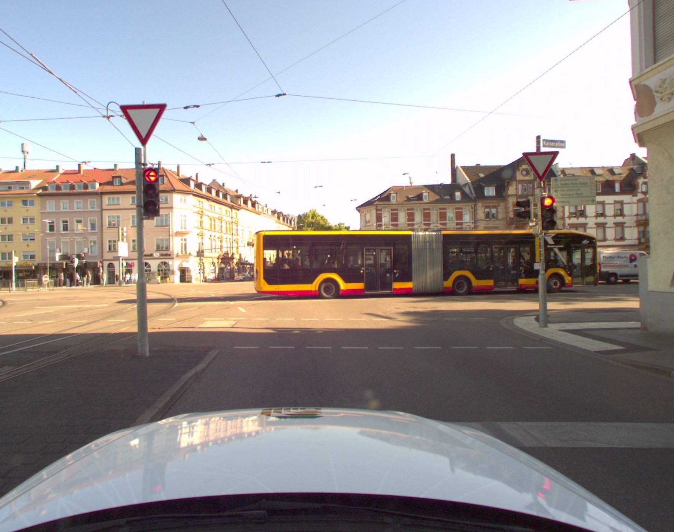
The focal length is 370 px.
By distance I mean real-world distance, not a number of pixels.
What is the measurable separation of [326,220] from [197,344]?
2523 inches

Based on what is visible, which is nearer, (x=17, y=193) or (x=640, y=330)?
(x=640, y=330)

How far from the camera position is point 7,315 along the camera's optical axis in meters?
11.3

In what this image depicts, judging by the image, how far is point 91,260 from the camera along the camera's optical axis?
53304 mm

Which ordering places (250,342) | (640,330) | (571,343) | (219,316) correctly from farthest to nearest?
(219,316)
(640,330)
(571,343)
(250,342)

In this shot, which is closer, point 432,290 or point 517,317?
point 517,317

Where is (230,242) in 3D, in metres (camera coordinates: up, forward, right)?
(4.65, 71.13, -21.23)

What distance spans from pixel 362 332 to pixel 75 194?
61.5m

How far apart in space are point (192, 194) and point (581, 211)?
2537 inches

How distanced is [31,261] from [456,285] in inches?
2473

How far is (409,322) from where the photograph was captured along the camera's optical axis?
34.4ft

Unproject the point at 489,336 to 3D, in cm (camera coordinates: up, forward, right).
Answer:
(-150, 858, 322)

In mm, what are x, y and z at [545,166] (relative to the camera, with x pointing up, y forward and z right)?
(2380, 9789, 4946)

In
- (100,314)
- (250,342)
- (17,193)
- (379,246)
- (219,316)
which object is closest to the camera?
(250,342)

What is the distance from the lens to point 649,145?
8464mm

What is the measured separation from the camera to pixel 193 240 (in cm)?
5693

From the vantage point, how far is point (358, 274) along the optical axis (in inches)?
803

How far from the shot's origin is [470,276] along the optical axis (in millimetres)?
19403

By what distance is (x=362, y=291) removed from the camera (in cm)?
1784

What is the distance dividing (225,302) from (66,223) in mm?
53356

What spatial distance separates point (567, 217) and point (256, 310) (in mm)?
62970

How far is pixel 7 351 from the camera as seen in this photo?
237 inches

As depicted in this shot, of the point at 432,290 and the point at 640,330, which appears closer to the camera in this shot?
the point at 640,330
